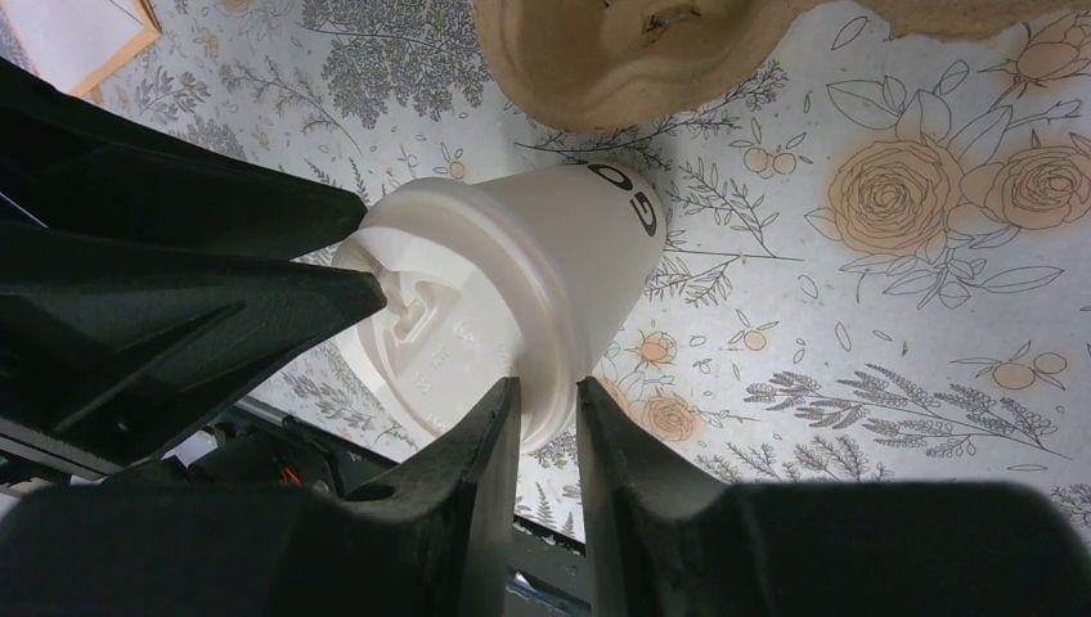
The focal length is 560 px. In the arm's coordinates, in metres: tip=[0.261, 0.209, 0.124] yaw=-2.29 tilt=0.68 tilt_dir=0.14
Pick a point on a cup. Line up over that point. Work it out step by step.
Cup: pixel (510, 260)
Spot straight below the gripper: (547, 383)
Error right in the picture: about -0.011 m
Error up in the picture: about 0.033 m
Picture right, in the arm's axes = (cos(yaw), sin(yaw)) = (cos(-2.29), sin(-2.29)) = (-0.659, -0.752)
Picture up, in the arm's axes = (-sin(yaw), cos(yaw)) = (0.752, -0.659)
Move = error right * picture right + error up * picture up = -0.011 * (-0.659, -0.752) + 0.033 * (0.752, -0.659) = (0.032, -0.013) m
Goal = tip + move = (0.261, 0.209) + (0.032, -0.013) = (0.293, 0.196) m
Distance to move = sqrt(0.032^2 + (-0.013)^2) = 0.035 m
Lined up already (within 0.02 m)? 0.035 >= 0.02, so no
